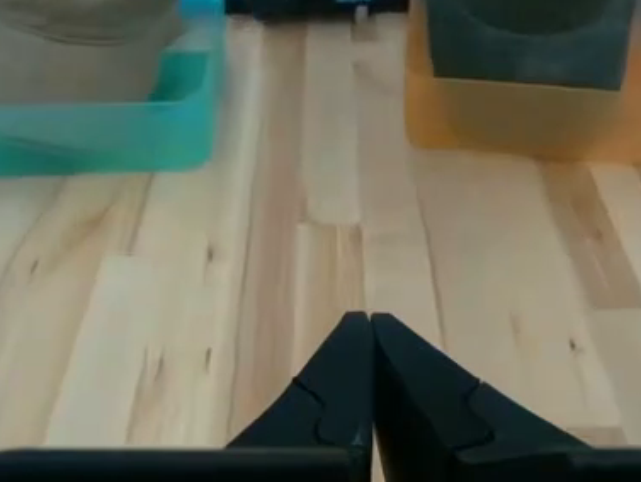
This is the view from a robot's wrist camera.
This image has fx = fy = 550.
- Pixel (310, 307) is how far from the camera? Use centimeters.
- 35 cm
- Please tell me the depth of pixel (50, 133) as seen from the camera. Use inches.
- 15 in
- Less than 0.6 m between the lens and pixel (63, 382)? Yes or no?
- yes
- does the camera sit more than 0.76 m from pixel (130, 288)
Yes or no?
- no
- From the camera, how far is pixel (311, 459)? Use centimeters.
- 3 cm
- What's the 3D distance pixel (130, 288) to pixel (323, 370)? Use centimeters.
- 30 cm
